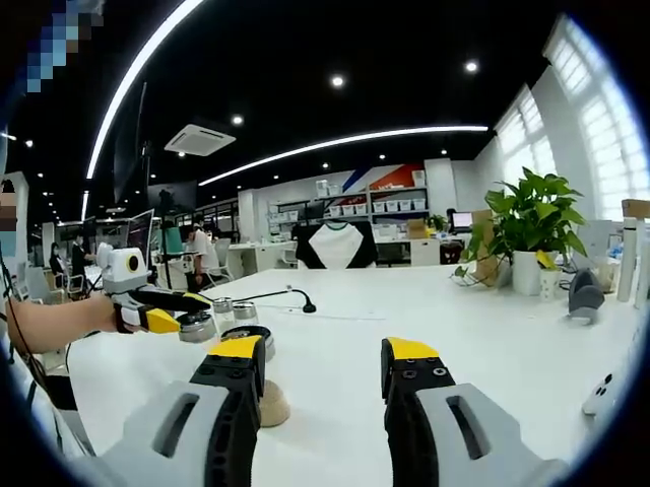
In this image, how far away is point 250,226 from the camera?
5450 millimetres

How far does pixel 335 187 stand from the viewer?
17.622ft

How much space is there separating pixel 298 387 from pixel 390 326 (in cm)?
25.2

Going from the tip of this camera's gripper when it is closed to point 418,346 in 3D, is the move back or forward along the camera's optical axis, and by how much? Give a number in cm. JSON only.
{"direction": "back", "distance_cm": 3.6}

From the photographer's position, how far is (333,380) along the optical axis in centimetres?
26.8

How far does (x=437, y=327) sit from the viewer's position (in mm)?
379

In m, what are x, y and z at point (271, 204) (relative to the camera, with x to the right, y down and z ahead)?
(-1.375, -1.045, 5.610)

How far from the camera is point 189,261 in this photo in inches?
82.99

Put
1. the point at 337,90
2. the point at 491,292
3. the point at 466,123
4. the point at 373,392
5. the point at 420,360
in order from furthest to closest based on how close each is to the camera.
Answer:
the point at 466,123 > the point at 337,90 > the point at 491,292 > the point at 373,392 > the point at 420,360

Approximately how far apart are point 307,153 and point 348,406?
16.332 ft

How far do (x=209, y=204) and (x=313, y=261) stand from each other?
559.9 cm

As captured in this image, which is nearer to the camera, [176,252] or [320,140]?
[176,252]

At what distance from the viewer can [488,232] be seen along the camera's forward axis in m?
0.513

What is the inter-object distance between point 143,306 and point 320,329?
14.17 inches

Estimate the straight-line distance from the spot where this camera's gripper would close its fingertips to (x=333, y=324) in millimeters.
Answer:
369

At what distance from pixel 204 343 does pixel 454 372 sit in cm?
34.5

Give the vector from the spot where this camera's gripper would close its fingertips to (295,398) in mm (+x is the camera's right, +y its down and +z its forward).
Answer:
(-49, 154, 104)

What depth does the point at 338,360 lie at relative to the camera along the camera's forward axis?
322mm

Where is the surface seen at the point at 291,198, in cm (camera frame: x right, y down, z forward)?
(-81.8, -119.5, 559.0)

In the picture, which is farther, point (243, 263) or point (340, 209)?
point (340, 209)

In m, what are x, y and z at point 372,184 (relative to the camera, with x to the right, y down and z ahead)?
(1.234, -1.475, 5.120)

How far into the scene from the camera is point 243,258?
407.3 cm

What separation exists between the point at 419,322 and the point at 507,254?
36.1cm

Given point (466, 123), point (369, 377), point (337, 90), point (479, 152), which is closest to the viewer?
point (369, 377)

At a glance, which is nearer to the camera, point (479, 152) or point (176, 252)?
point (176, 252)

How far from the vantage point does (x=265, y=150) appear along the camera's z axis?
13.250ft

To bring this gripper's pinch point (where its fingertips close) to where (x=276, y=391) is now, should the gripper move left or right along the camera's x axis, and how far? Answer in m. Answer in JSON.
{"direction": "left", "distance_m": 0.062}
